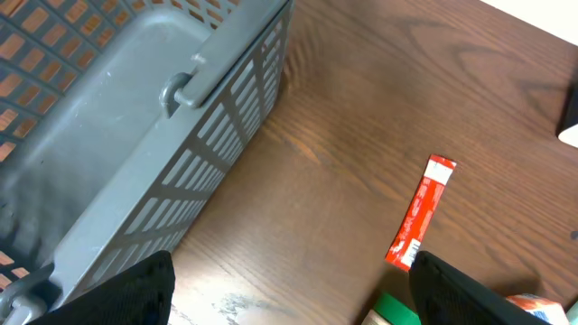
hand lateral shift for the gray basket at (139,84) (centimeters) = left by 20.2
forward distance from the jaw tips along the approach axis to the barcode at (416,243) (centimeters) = 22.4
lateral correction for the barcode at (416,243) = right
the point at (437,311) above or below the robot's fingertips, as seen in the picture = below
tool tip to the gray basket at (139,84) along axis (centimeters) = 32.2
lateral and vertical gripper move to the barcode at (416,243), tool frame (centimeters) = right by 16.3, down by 18.9
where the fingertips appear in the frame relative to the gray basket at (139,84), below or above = below
